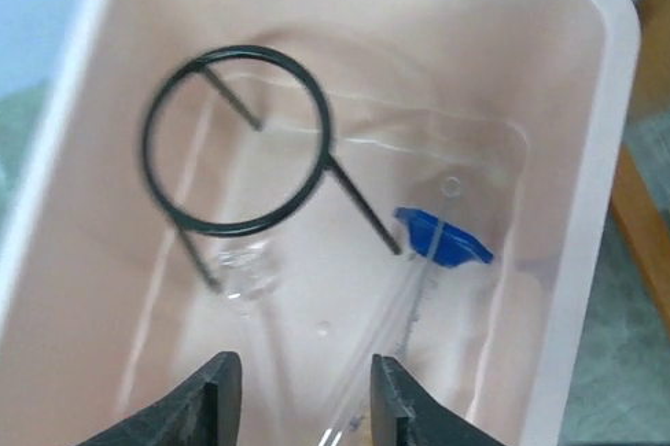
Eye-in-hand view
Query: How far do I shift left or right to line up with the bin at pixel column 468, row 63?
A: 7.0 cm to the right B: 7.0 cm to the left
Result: A: 7.0 cm to the right
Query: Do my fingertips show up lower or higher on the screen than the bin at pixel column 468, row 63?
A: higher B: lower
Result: B: lower
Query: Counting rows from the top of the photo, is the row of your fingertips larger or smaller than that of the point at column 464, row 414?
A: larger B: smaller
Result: B: smaller
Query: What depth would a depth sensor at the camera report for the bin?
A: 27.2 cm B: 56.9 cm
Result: A: 27.2 cm
